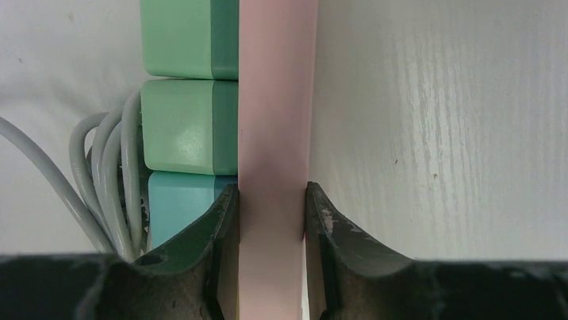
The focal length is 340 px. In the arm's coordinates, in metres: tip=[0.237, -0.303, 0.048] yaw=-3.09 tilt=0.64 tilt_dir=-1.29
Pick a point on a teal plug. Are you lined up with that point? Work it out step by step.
Teal plug: at (182, 192)
Going straight down, the gripper lands at: (273, 190)
Gap right in the picture ≈ -0.039 m
Gap up in the picture ≈ 0.000 m
Picture right, in the arm's axes = (cos(yaw), sin(yaw)) = (cos(-3.09), sin(-3.09)) = (-0.999, -0.052)
Picture up, in the arm's axes = (-sin(yaw), cos(yaw)) = (0.052, -0.999)
Move = gap right * picture right + gap up * picture up = -0.039 * (-0.999, -0.052) + 0.000 * (0.052, -0.999) = (0.039, 0.002) m
Target = tip + move = (0.237, -0.303) + (0.039, 0.002) = (0.276, -0.301) m
Length of the move = sqrt(0.039^2 + 0.002^2) = 0.039 m
Lined up (within 0.02 m)? 0.039 >= 0.02, so no
